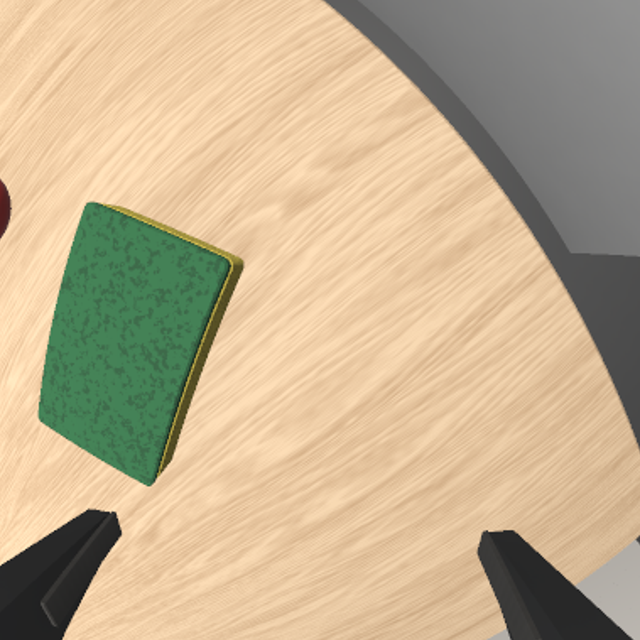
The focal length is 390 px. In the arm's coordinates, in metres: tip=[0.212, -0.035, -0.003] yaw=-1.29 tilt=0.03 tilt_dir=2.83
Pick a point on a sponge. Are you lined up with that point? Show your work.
Sponge: pixel (132, 336)
Spot straight below the gripper: (316, 406)
Gap right in the image ≈ -0.076 m
Gap up in the image ≈ 0.036 m
Image right, in the arm's axes = (cos(yaw), sin(yaw)) = (cos(-1.29), sin(-1.29)) = (0.277, -0.961)
Image up, in the arm's axes = (-sin(yaw), cos(yaw)) = (0.961, 0.277)
Move = gap right * image right + gap up * image up = -0.076 * (0.277, -0.961) + 0.036 * (0.961, 0.277) = (0.014, 0.083) m
New position = tip + move = (0.212, -0.035) + (0.014, 0.083) = (0.226, 0.048) m
Length of the move = sqrt(0.014^2 + 0.083^2) = 0.084 m
Lined up (within 0.02 m)? 0.084 >= 0.02, so no
